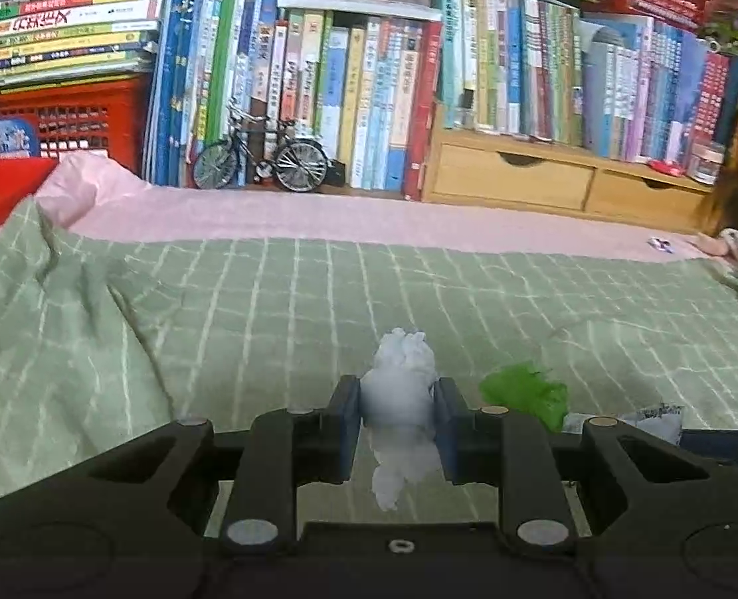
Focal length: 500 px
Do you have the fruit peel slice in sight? No
Point to the crumpled white tissue. Don't guess: give 'unknown' if it isn't shown. (401, 382)
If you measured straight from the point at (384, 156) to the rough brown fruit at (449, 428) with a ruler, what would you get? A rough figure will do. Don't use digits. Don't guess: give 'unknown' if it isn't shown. unknown
Going by depth from the camera, is the point at (473, 259) the nearer one relative to the point at (346, 365)? No
Now find how far the point at (56, 284) is from the model bicycle at (262, 160). A rough figure will do. Don't use digits. Don't guess: give 'unknown' if it isn't shown. Thirty-two centimetres
Depth estimate for the point at (622, 116), please. A rough figure will do. Don't use digits. Sixty-one centimetres
Where in the image can you see a pink sheet? Don't guess: give 'unknown' if it isn't shown. (338, 216)
Locate a green checked blanket with one point. Don't guess: give 'unknown' if it isn't shown. (272, 302)
